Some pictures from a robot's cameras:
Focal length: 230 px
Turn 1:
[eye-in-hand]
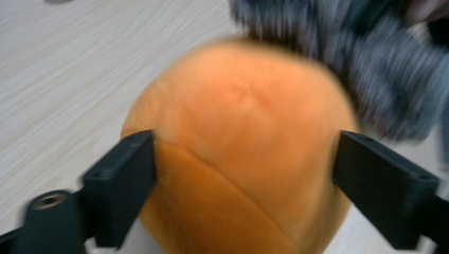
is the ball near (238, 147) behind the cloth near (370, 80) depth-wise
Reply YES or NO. NO
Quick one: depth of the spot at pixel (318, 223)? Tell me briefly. I'd estimate 8.9 cm.
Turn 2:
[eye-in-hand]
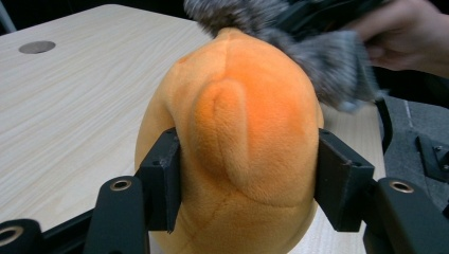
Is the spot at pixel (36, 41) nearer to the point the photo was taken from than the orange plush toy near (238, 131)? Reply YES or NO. NO
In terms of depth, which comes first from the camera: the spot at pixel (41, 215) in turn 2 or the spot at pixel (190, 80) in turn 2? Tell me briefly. The spot at pixel (190, 80) in turn 2 is closest.
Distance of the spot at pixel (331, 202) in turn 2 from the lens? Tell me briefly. I'd estimate 7.9 cm.
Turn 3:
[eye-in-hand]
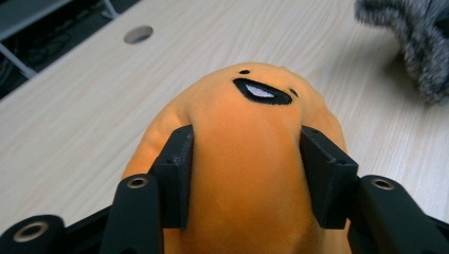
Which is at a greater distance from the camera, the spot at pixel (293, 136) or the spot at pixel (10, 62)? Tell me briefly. The farther one is the spot at pixel (10, 62).
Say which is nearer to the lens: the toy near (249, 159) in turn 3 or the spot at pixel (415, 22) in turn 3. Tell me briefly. The toy near (249, 159) in turn 3 is the nearer one.
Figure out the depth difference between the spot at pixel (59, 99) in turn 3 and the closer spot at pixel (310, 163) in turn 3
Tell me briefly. About 22.2 cm further away.
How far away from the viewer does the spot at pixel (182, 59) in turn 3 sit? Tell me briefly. I'd estimate 31.2 cm.
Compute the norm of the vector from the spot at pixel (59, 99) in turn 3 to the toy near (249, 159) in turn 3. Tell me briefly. They're about 32.4 cm apart.
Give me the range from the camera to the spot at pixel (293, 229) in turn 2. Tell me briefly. 8.4 cm or so.
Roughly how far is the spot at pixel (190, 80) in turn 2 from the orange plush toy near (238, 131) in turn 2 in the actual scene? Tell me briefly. Somewhere around 2.8 cm.
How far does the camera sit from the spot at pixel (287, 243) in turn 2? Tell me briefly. I'd estimate 8.6 cm.
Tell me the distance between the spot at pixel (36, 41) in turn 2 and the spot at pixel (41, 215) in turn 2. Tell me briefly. Roughly 34.7 cm.
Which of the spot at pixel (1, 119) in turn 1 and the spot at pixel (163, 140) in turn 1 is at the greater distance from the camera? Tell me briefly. My answer is the spot at pixel (1, 119) in turn 1.
